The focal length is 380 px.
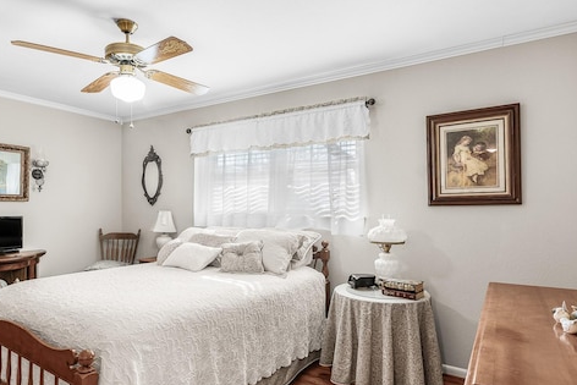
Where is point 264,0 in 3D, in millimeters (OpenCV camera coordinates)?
(-154, -1172, 2338)

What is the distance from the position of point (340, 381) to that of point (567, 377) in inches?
78.4

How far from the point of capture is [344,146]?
3585 millimetres

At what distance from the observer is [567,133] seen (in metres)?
2.79

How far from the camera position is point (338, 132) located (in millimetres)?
3558

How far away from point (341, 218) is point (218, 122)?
6.01 ft

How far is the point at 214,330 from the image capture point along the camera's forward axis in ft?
6.96

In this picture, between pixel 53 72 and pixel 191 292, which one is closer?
pixel 191 292

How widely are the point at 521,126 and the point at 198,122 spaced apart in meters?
3.21

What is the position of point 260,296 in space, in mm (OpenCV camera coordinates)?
(-195, 709, 2563)

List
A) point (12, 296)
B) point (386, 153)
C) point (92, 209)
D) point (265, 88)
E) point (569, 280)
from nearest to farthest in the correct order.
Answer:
point (12, 296), point (569, 280), point (386, 153), point (265, 88), point (92, 209)

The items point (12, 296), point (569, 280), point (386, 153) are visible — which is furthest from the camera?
point (386, 153)

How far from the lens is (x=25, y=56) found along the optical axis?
9.95 ft

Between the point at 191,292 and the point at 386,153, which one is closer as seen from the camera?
the point at 191,292

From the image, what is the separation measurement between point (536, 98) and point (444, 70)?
67 centimetres

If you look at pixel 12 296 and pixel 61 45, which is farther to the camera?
pixel 61 45

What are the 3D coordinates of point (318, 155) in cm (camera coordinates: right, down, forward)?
(27, -35, 370)

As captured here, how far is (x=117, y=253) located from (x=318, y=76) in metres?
3.45

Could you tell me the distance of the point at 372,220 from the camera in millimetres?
3417

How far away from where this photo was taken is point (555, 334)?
56.8 inches

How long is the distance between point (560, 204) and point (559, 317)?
1.52 m

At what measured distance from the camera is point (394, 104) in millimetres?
3372

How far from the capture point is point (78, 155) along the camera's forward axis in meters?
4.65
